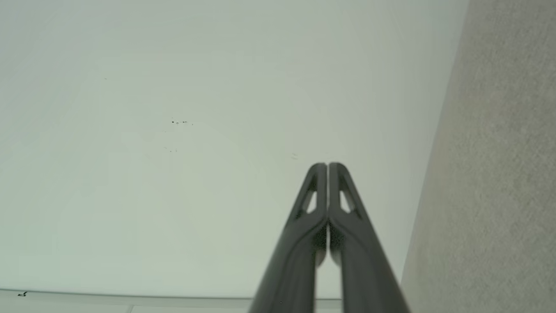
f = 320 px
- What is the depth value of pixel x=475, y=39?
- That's 26.5 centimetres.
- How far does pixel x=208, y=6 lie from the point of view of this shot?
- I'd say 57.1 centimetres.
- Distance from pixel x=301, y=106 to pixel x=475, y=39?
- Approximately 41.0 centimetres.
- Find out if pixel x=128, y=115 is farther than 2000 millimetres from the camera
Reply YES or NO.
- NO
